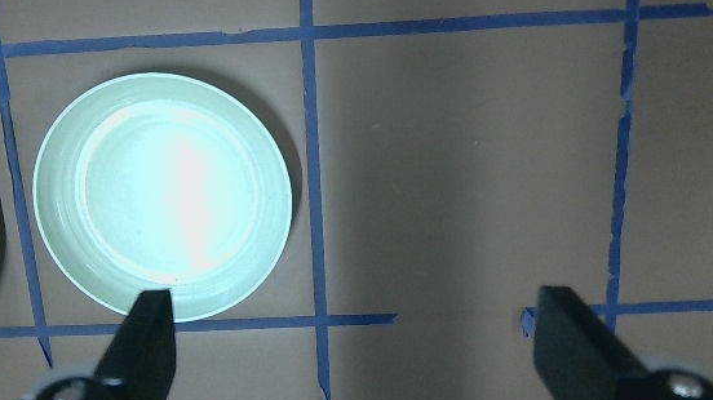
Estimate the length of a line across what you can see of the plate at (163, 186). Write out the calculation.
Real size: about 19.7 cm
Opposite edges: (33, 177), (291, 213)
Size in pixels = sqrt((291 - 33)^2 + (213 - 177)^2) = 260 px
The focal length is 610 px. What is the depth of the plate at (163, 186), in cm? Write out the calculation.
Distance = focal length * real size / size in pixels = 610 * 19.7 / 260 = 46.2 cm
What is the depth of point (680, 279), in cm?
48.9
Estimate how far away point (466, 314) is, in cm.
50.0
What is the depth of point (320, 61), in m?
0.454
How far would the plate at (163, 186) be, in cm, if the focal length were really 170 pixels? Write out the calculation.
Distance = focal length * real size / size in pixels = 170 * 19.7 / 260 = 12.9 cm
